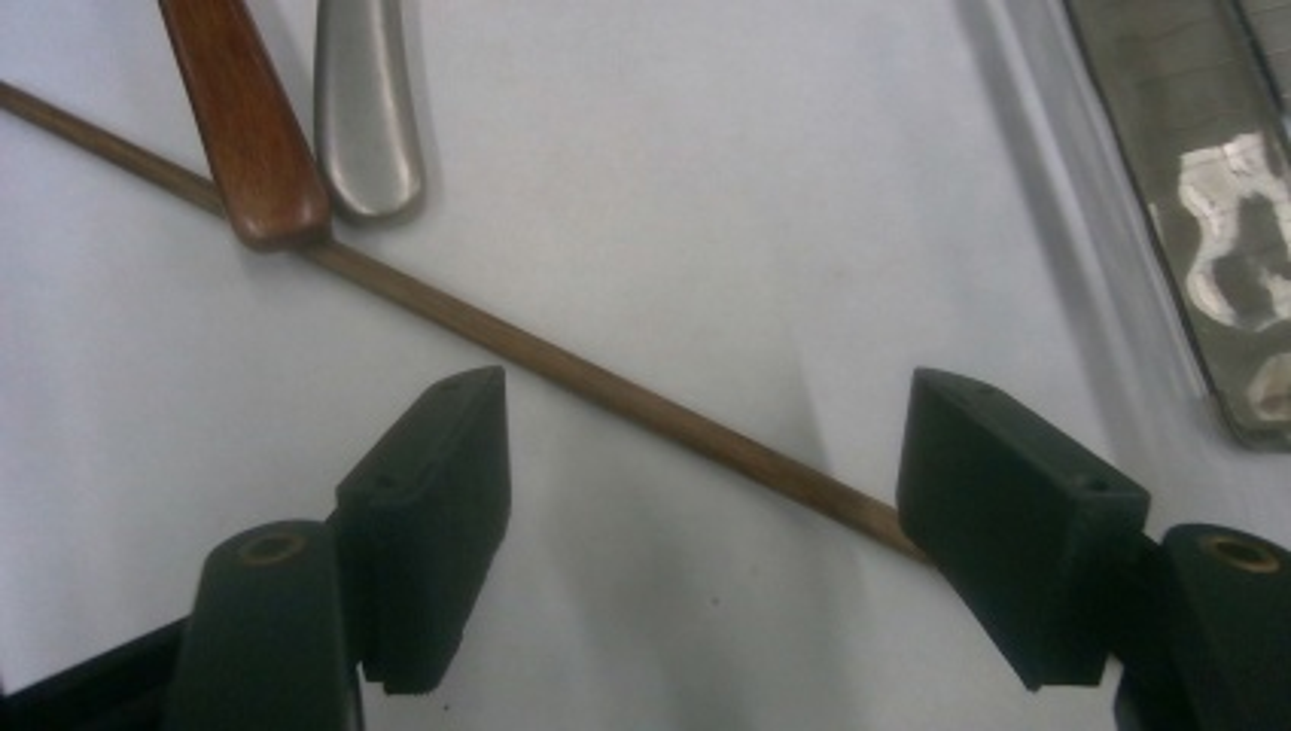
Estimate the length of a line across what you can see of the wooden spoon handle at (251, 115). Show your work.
Real size ≈ 1.5 cm
Opposite edges: (202, 135), (287, 102)
Size in pixels = √((287 − 202)² + (135 − 102)²) = 91 px
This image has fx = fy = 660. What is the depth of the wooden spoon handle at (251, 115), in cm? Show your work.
Depth = focal length × real size / size in pixels = 660 × 1.5 / 91 = 10.9 cm
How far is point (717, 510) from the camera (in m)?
0.123
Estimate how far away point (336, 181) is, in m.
0.121
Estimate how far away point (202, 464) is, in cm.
11.5
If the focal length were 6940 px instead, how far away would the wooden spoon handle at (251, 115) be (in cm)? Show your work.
Depth = focal length × real size / size in pixels = 6940 × 1.5 / 91 = 114.4 cm
